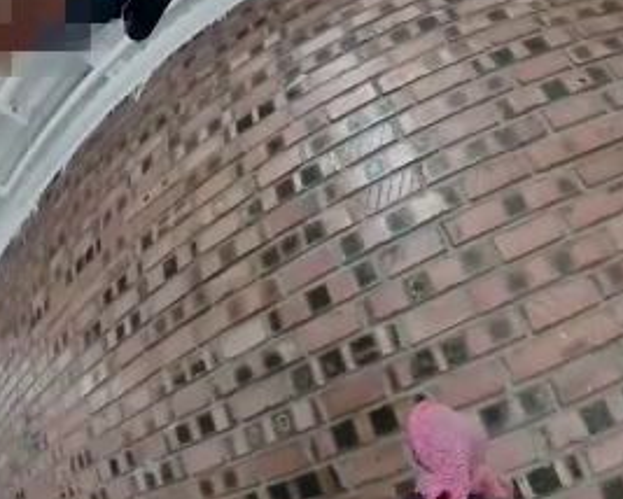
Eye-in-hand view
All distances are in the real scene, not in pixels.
What distance separates the spot at (x=346, y=357) from the spot at (x=220, y=269)? Reply in plain English.
From the spot at (x=346, y=357) to the spot at (x=220, y=269) it is 0.351 meters.
depth of the spot at (x=493, y=43)
Reply in plain English.
The image puts the spot at (x=493, y=43) at a depth of 0.632 meters.
How far off is the spot at (x=292, y=374) from whoever took this picture? Reply in plain English.
From the viewpoint of this photo, the spot at (x=292, y=374) is 0.631 meters away.
Guess how far the spot at (x=346, y=357) is from the lens. Reply in plain English.
The depth at the spot at (x=346, y=357) is 0.585 meters.
